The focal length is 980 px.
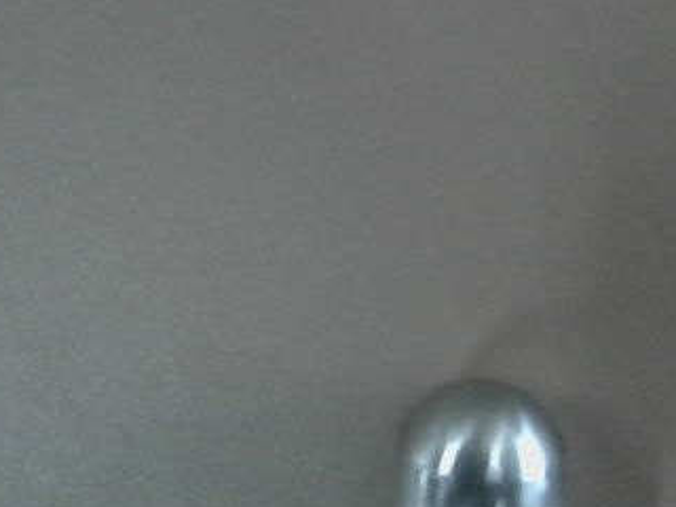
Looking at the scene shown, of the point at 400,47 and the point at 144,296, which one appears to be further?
the point at 144,296

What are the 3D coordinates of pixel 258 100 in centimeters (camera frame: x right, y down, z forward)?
(-1.3, -2.4, 15.6)

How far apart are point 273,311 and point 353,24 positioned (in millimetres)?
49

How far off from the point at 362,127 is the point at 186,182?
0.104 ft

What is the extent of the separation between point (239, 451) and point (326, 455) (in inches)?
0.62

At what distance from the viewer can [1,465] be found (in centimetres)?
18.7

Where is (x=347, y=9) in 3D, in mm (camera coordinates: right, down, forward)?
(1, -37, 148)

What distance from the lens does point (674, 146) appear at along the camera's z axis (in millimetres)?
141

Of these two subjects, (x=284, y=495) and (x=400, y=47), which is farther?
(x=284, y=495)

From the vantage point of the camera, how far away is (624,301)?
0.486 ft

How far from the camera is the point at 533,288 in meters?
0.15

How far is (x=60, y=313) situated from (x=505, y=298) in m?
0.08

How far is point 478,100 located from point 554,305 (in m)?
0.03

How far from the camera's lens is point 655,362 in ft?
0.49

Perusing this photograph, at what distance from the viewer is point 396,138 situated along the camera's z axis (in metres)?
0.15

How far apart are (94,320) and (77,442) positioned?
0.03 m

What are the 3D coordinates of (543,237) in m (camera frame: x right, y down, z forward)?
(0.031, -0.002, 0.149)

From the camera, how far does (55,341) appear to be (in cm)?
17.7

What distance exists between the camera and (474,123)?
148 millimetres

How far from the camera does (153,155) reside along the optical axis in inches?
6.42
